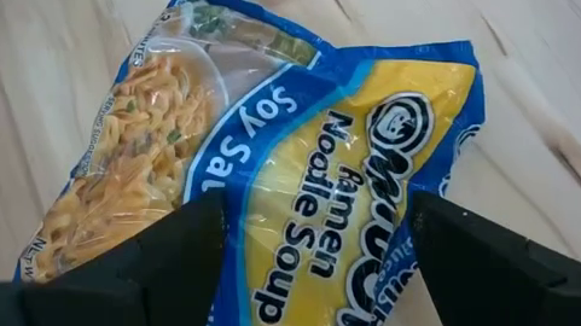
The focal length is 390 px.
(1) Relative to the gripper, how far over to the left or right is the yellow-and-blue noodle packet located at 278,210 (millimeters)? Reply in plain English.
Solution: The side-to-side move that centers the gripper on the yellow-and-blue noodle packet located at 278,210 is 12 mm to the left.
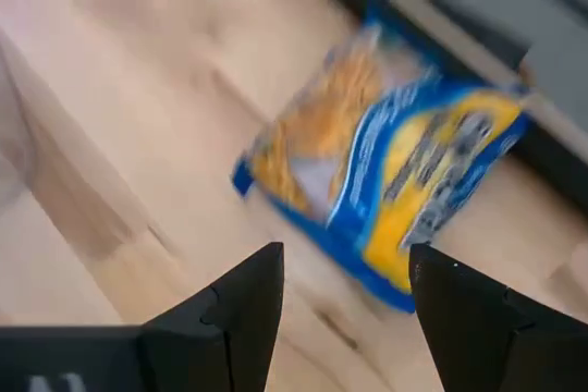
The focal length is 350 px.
(2) Relative to the gripper, how far over to the left or right is the yellow-and-blue noodle packet located at 382,174 (millimeters)? Reply in plain English.
Solution: The side-to-side move that centers the gripper on the yellow-and-blue noodle packet located at 382,174 is 23 mm to the right.
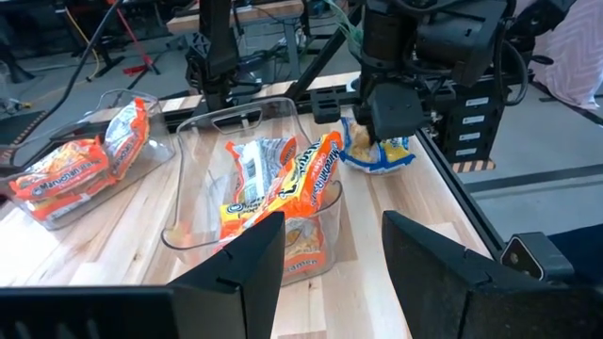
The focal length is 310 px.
(3) Relative to the gripper, how far over to the left or right is the packet located at 378,154 (millimeters)? Reply in plain English.
Solution: The side-to-side move that centers the gripper on the packet located at 378,154 is 94 mm to the right.
